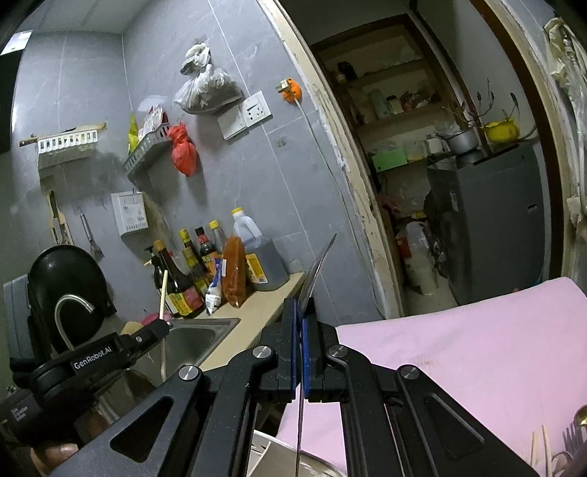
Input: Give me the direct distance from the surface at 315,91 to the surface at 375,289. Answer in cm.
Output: 57.8 cm
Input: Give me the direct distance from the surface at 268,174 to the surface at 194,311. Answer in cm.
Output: 48.1 cm
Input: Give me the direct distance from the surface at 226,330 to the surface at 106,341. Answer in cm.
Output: 43.3 cm
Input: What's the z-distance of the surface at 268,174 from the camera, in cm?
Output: 65.0 cm
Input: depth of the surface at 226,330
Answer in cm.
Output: 50.7 cm
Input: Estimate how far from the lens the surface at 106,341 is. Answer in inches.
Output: 4.1 in
